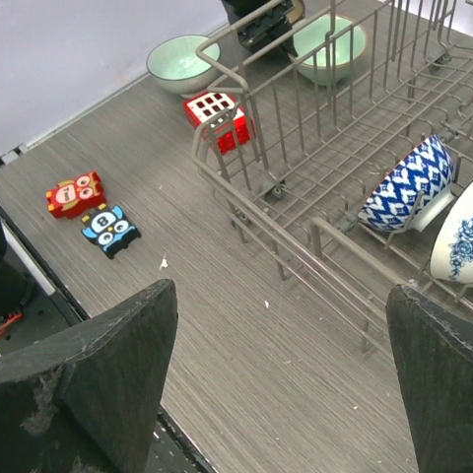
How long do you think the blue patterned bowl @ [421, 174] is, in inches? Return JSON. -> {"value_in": 3.8}
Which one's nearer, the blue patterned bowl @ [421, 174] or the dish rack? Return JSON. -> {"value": "blue patterned bowl"}
